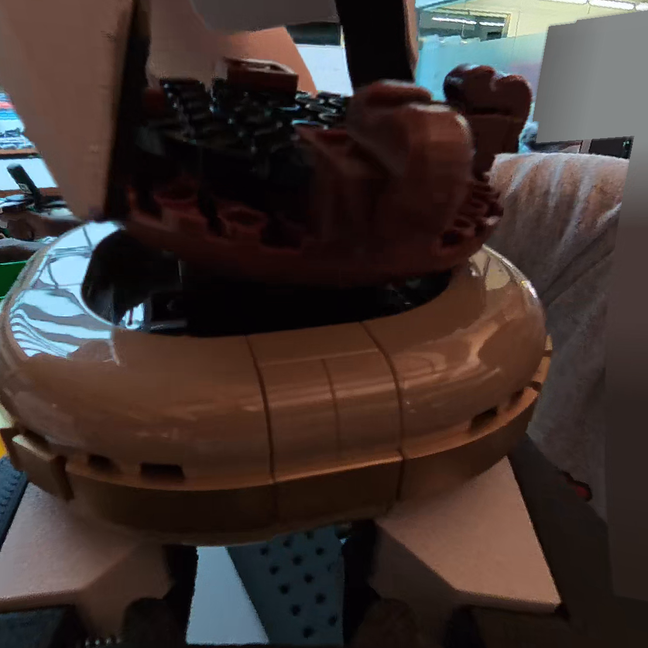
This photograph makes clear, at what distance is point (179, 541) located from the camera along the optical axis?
5.8 centimetres

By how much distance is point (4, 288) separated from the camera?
0.870 meters

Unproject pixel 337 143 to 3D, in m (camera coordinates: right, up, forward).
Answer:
(0.001, 0.023, 0.063)

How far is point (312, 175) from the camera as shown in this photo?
0.062m

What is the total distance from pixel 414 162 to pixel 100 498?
0.055m

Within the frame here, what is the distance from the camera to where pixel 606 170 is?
1.010ft

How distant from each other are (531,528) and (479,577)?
0.042 feet

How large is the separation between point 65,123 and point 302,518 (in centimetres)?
5.6

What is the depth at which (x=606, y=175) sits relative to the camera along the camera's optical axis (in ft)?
0.995

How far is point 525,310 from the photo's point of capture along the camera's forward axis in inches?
2.89

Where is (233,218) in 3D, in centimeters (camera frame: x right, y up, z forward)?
(-1.2, 1.4, 6.4)

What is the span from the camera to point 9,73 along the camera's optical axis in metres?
0.054

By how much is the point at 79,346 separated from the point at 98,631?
0.041 metres

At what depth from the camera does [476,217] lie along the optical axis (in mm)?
81

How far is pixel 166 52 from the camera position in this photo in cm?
20.9

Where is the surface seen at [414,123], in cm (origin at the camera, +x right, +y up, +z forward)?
(1.0, 2.3, 5.8)
